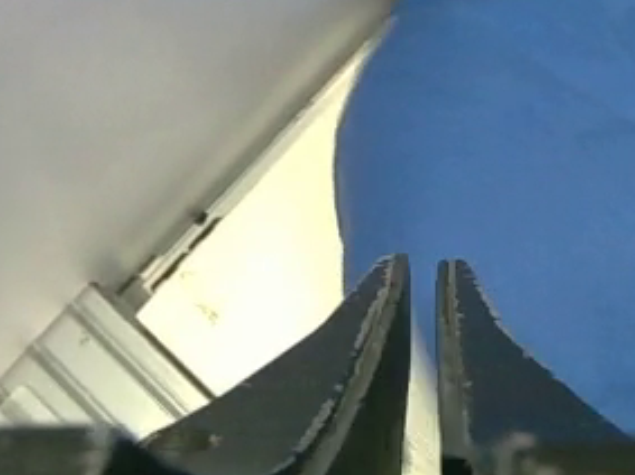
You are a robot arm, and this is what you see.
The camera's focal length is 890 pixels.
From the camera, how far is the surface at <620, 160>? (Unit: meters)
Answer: It's 0.444 meters away.
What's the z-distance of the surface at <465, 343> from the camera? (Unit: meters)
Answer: Depth: 0.100 meters.
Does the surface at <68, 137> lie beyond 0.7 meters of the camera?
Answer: No
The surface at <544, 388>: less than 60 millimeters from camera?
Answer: No
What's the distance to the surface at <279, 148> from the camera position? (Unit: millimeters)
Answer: I'd say 489 millimeters.
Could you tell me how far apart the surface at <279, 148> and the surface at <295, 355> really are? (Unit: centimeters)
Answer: That's roughly 39.4 centimeters.
